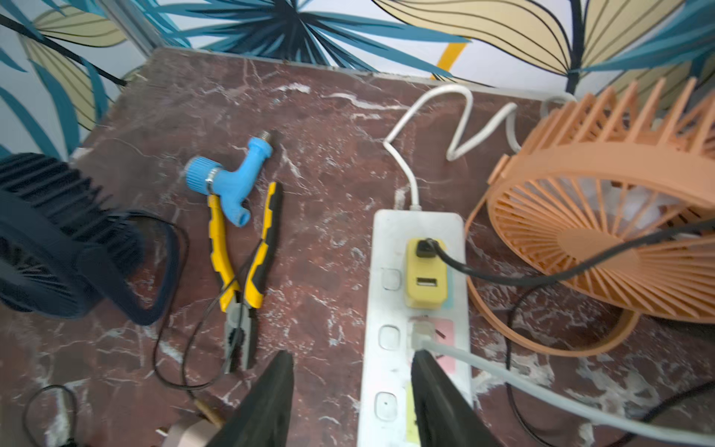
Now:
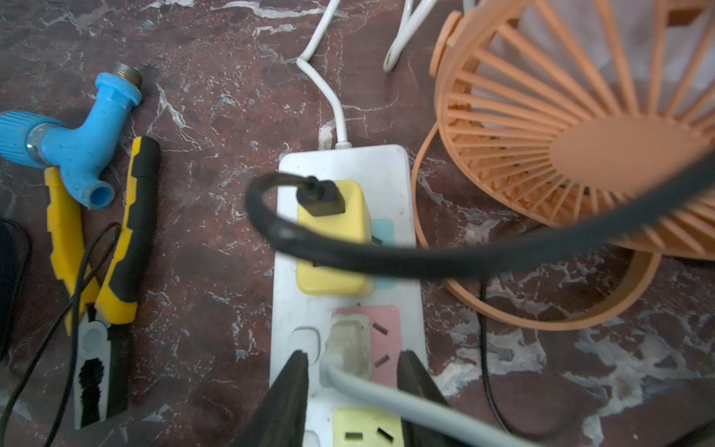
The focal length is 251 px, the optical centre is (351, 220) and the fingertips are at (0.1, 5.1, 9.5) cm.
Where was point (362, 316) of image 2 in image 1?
[429, 323]
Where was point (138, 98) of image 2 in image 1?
[270, 154]
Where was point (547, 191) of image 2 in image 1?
[558, 259]
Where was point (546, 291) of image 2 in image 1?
[556, 329]
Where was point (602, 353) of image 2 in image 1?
[596, 380]
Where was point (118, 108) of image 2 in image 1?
[259, 160]
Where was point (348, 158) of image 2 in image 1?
[423, 218]
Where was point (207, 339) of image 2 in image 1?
[309, 328]
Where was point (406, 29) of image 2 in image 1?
[469, 144]
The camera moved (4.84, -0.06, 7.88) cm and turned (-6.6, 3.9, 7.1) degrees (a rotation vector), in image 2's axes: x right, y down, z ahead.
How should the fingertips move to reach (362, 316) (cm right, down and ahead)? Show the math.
Match in image 1: (429, 323)
Lens distortion: small
With the camera's turn undone = (429, 323) rotated by (6.6, -3.9, -7.1) degrees = (418, 280)
Disparity in x = 418 − 362 = 56 px
Pixels from centre = 418 − 351 = 67 px
Depth = (focal length × move right − pixels from centre × move ahead) / disparity = (251 × 4.84 − 67 × 7.88) / 56 = (1214.84 − 527.96) / 56 = 686.88 / 56 = 12.3 cm
Right of the camera ≈ 0.5 cm
Down from the camera ≈ 4.3 cm
From the fingertips = (right, down, depth) − fingertips = (0.5, 4.3, 12.3) − (0.1, 5.1, 9.5) = (0.4, -0.8, 2.8) cm
Would closing now pinch that exact spot? no
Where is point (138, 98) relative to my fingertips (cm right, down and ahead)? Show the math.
Match in image 1: (270, 154)
Lens distortion: small
With the camera's turn undone = (270, 154) rotated by (6.6, -3.9, -7.1) degrees = (237, 132)
Disparity in x = 237 − 138 = 99 px
Pixels from centre = 237 − 351 = -114 px
Depth = (focal length × move right − pixels from centre × move ahead) / disparity = (251 × 4.84 − (-114) × 7.88) / 99 = (1214.84 − (-898.32)) / 99 = 2113.16 / 99 = 21.3 cm
Right of the camera ≈ -18.1 cm
Down from the camera ≈ -9.7 cm
From the fingertips = (right, down, depth) − fingertips = (-18.1, -9.7, 21.3) − (0.1, 5.1, 9.5) = (-18.2, -14.8, 11.8) cm
Would closing now pinch that exact spot? no
